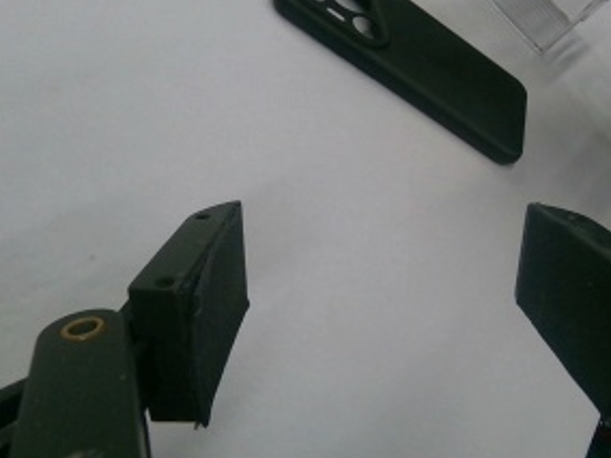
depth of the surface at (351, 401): 16.5cm
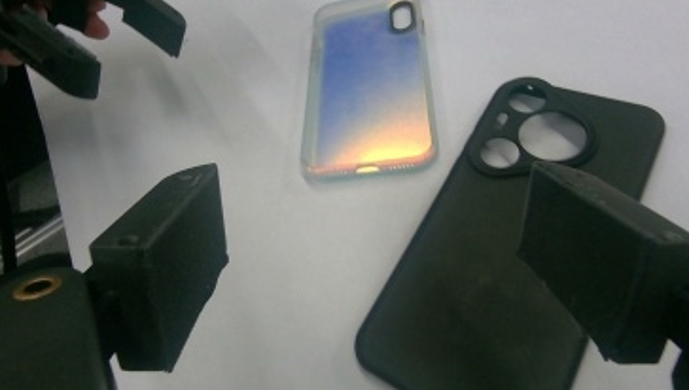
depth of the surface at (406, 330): 16.3cm
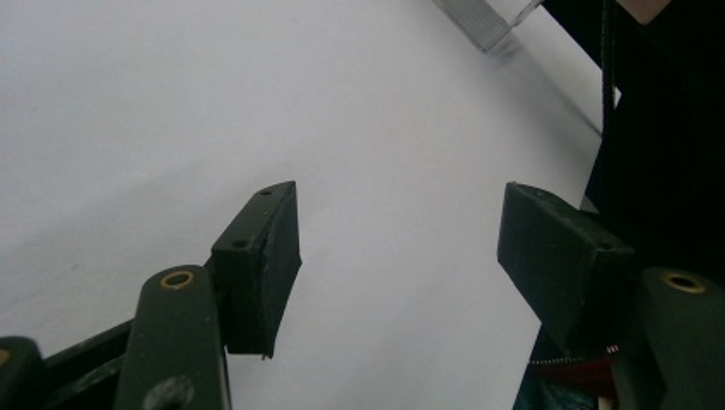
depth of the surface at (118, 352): 6.3cm
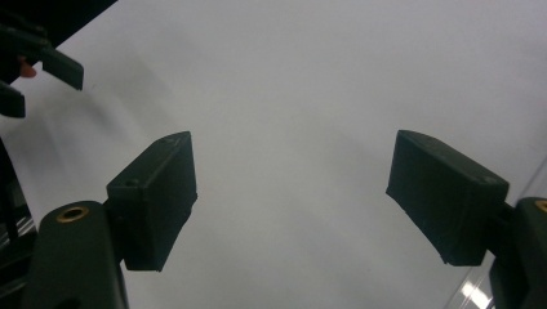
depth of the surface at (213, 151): 25.9cm
